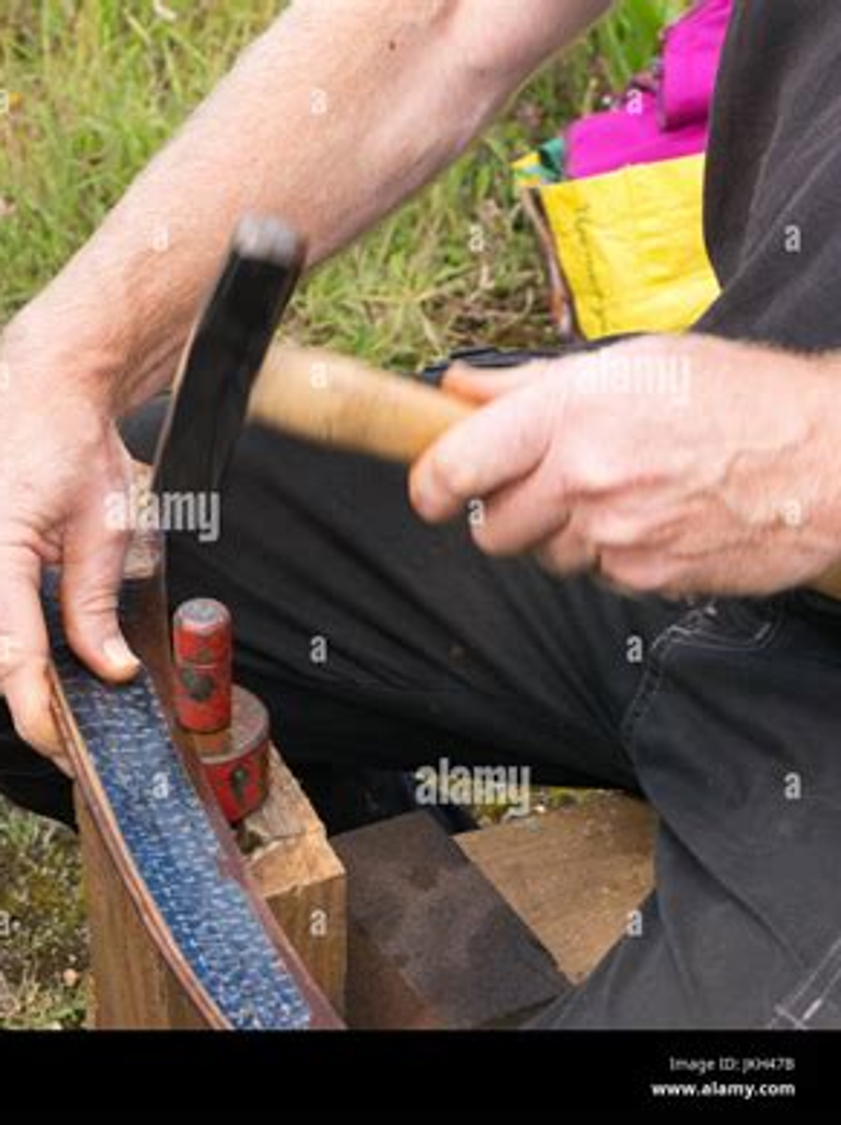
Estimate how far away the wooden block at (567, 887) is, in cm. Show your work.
Edge pixels: (465, 834), (583, 979)
Actual size: about 17.3 cm
Size in pixels = sqrt((583 - 465)^2 + (979 - 834)^2) = 187 px
Focal length: about 1980 px
Distance = focal length * actual size / size in pixels = 1980 * 17.3 / 187 = 183.2 cm
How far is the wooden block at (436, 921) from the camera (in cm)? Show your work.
Edge pixels: (346, 983), (569, 983)
Actual size: about 18.8 cm
Size in pixels = 569 - 346 = 223 px
Distance = focal length * actual size / size in pixels = 1980 * 18.8 / 223 = 166.9 cm
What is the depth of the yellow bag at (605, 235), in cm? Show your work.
Edge pixels: (516, 185), (703, 185)
Actual size: about 28.1 cm
Size in pixels = 703 - 516 = 187 px
Distance = focal length * actual size / size in pixels = 1980 * 28.1 / 187 = 297.5 cm
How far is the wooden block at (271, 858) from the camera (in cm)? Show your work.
Edge pixels: (77, 793), (343, 1009)
Actual size: about 27.5 cm
Size in pixels = sqrt((343 - 77)^2 + (1009 - 793)^2) = 343 px
Distance = focal length * actual size / size in pixels = 1980 * 27.5 / 343 = 158.7 cm
